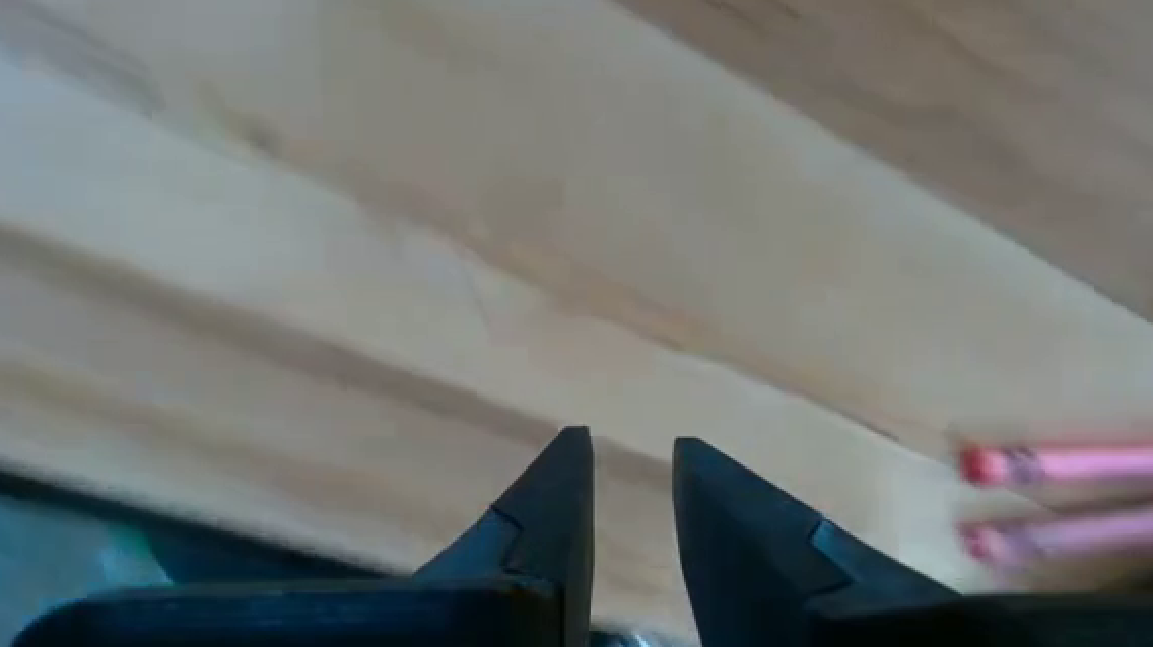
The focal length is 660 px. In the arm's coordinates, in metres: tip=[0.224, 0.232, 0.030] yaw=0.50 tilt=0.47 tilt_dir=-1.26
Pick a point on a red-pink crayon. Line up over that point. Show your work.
Red-pink crayon: pixel (995, 467)
Going straight down, the gripper lands at: (654, 309)
Gap right in the image ≈ 0.087 m
Gap up in the image ≈ -0.045 m
Image right, in the arm's axes = (cos(yaw), sin(yaw)) = (cos(0.50), sin(0.50)) = (0.878, 0.479)
Image up, in the arm's axes = (-sin(yaw), cos(yaw)) = (-0.479, 0.878)
Move = gap right * image right + gap up * image up = 0.087 * (0.878, 0.479) + (-0.045) * (-0.479, 0.878) = (0.098, 0.002) m
Target = tip + move = (0.224, 0.232) + (0.098, 0.002) = (0.322, 0.234) m
Length of the move = sqrt(0.098^2 + 0.002^2) = 0.098 m
Lined up to begin with (within 0.02 m)? 0.098 >= 0.02, so no
